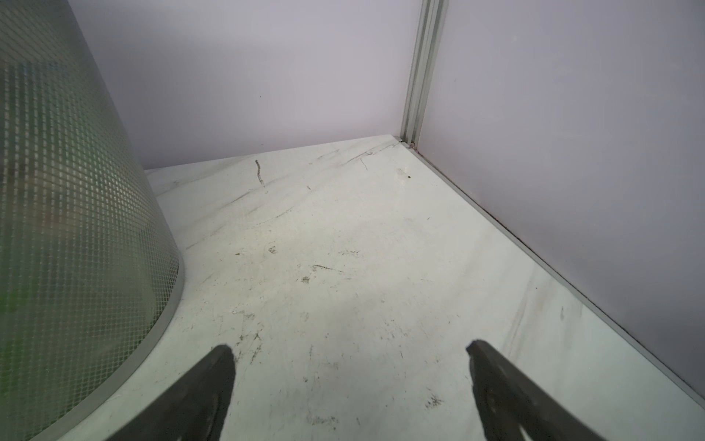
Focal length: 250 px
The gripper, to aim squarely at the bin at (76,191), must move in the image up.
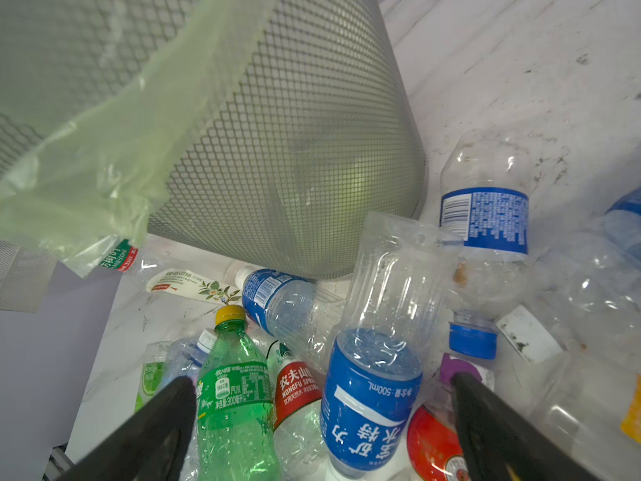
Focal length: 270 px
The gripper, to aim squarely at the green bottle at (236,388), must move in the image down.
